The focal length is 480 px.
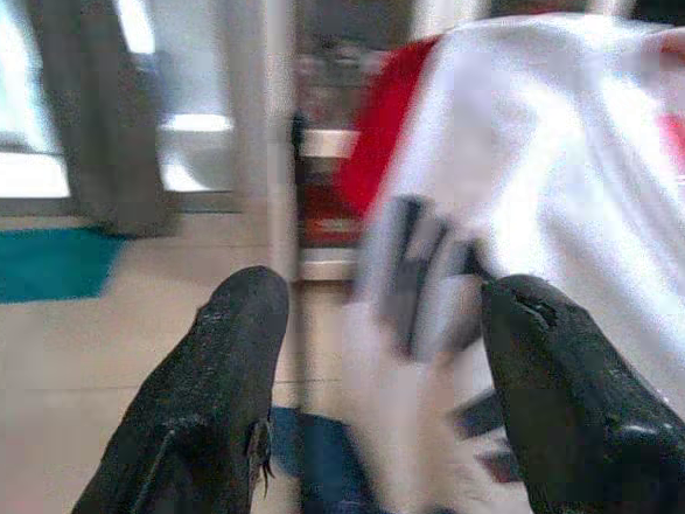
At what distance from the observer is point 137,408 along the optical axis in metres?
0.062

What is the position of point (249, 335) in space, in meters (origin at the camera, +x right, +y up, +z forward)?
(-0.015, -0.012, 0.074)

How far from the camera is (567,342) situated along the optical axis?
2.73 inches

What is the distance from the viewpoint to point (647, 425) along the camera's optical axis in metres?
0.057

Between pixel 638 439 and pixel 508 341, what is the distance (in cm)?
2.9

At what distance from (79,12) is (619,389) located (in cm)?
129.0

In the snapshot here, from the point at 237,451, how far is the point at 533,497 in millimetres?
48

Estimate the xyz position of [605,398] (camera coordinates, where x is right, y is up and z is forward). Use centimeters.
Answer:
(3.4, -1.8, 6.1)

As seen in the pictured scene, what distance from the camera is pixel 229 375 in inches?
2.60

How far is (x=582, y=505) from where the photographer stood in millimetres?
64

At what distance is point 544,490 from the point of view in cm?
7.2

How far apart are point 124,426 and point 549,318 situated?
64mm

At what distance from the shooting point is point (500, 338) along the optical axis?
89 mm

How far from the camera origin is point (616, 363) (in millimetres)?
65

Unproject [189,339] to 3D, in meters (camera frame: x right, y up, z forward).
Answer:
(-0.023, -0.013, 0.072)

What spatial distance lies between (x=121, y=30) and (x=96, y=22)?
53 mm

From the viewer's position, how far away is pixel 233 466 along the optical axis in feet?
0.213
